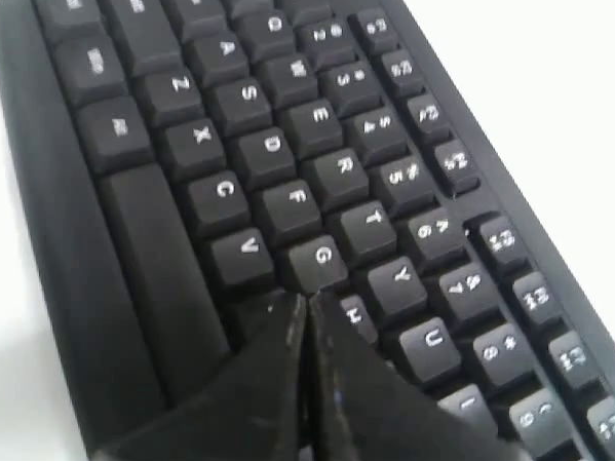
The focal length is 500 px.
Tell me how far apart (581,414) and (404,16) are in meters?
0.141

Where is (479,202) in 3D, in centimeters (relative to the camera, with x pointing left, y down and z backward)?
(-5.5, -0.9, -16.3)

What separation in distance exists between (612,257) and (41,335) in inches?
7.48

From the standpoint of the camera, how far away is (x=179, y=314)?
0.132 meters

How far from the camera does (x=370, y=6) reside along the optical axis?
184 mm

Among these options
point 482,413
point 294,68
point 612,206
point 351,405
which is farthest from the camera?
point 612,206

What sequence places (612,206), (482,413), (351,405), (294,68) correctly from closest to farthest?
(351,405) < (482,413) < (294,68) < (612,206)

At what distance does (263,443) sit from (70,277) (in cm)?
9.6

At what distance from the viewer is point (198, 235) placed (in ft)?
0.462

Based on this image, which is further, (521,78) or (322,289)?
(521,78)

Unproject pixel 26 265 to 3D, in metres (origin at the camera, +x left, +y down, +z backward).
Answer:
(0.080, 0.010, -0.144)

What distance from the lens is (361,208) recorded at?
0.151m

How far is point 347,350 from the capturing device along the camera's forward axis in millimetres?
87

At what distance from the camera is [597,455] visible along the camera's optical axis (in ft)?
0.461

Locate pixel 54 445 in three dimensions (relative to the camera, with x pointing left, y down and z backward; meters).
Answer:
(0.064, 0.054, -0.131)

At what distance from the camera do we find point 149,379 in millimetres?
127

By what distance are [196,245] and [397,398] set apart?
8.4 centimetres

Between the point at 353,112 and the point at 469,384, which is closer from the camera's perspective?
the point at 469,384

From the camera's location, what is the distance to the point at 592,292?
18.1 centimetres

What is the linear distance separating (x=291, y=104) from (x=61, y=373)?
103 millimetres

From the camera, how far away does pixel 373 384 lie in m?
0.076

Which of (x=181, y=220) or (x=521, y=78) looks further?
(x=521, y=78)

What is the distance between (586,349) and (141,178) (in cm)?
13.6
